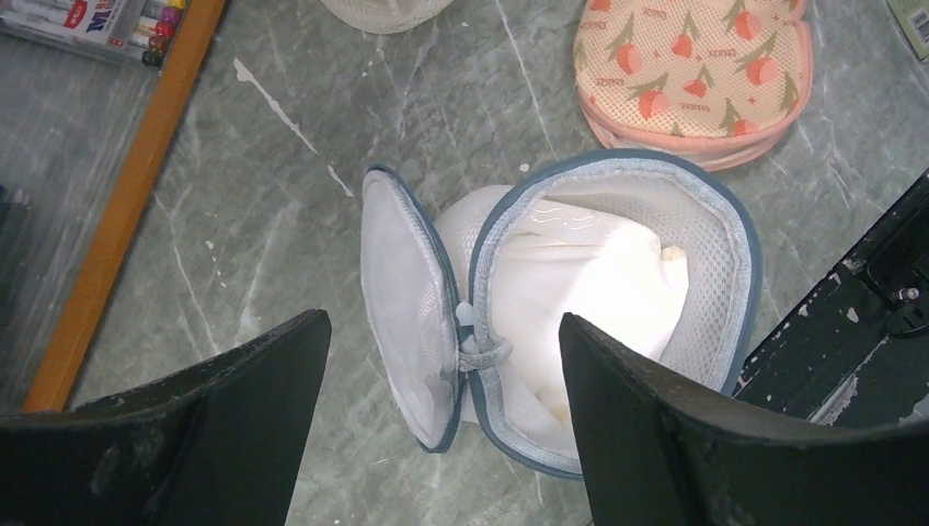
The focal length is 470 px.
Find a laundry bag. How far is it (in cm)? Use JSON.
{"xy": [617, 240], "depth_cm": 29.6}
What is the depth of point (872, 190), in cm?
39.6
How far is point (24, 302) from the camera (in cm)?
31.4
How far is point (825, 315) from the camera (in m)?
0.371
